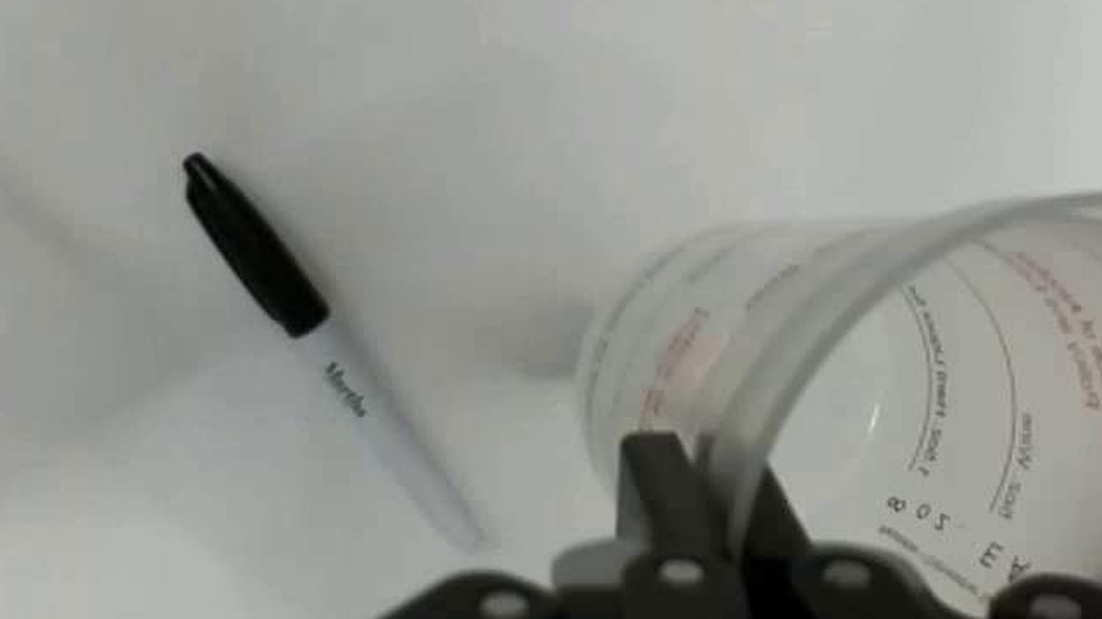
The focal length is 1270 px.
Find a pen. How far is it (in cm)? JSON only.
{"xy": [250, 249], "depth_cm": 33.2}
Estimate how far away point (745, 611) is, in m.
0.122
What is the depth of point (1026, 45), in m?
0.346
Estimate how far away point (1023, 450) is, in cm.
23.4
